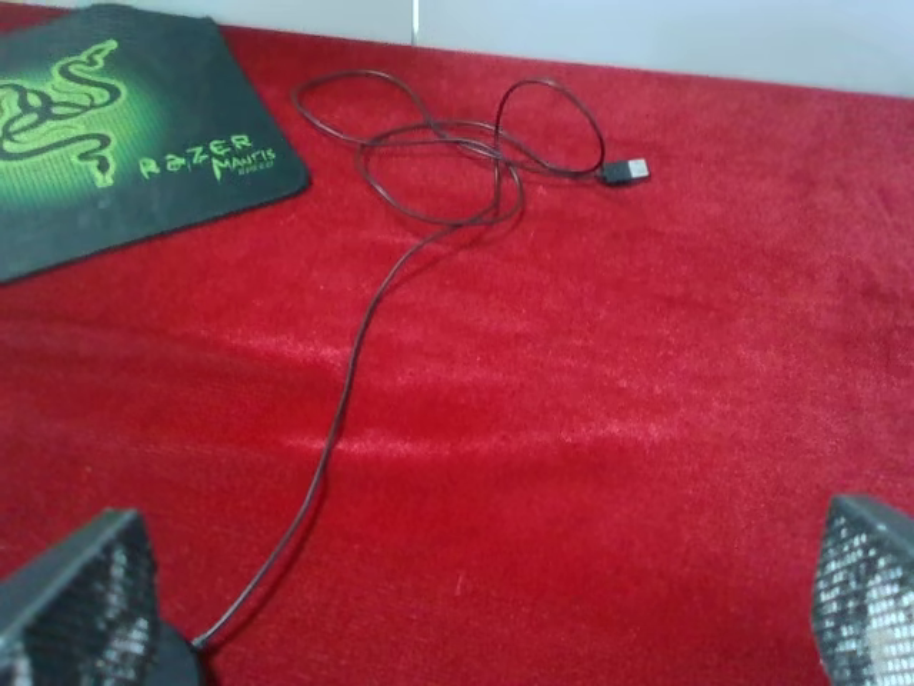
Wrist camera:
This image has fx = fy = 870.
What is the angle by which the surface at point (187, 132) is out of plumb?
approx. 88°

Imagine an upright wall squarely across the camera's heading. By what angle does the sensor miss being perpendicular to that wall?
approx. 38°

